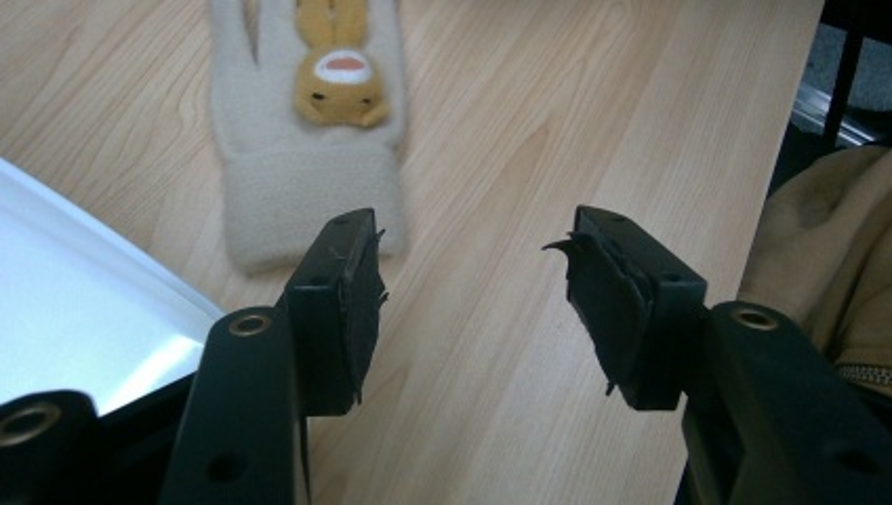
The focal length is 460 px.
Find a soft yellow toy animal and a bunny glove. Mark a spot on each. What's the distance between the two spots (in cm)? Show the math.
Soft yellow toy animal: pixel (339, 89), depth: about 20.4 cm
Bunny glove: pixel (310, 171), depth: about 19.9 cm
Gap in the image plane: about 4.0 cm
Depth gap = 20.4 - 19.9 = 0.5 cm
Distance = sqrt(gap in the image plane^2 + depth gap^2) = sqrt(4.0^2 + 0.5^2) = 4.0 cm
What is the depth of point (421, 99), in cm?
23.6
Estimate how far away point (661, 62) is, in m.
0.26
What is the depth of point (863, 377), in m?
0.23
